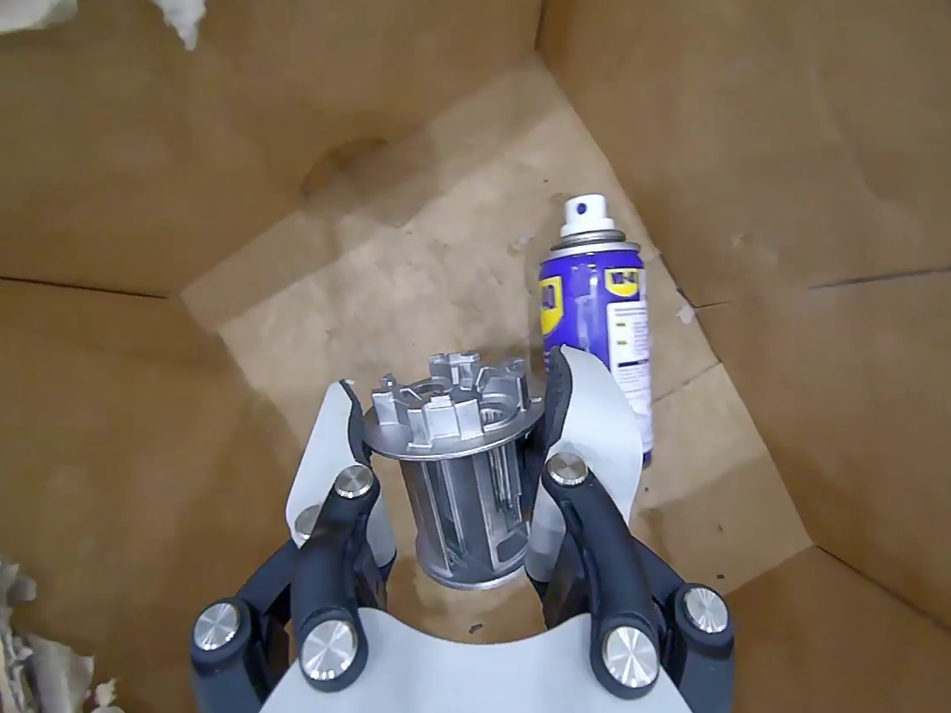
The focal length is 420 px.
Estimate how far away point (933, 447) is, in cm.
11.2
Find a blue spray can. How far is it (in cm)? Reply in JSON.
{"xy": [605, 308], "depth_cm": 16.3}
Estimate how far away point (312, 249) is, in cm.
20.2
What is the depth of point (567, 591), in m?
0.072
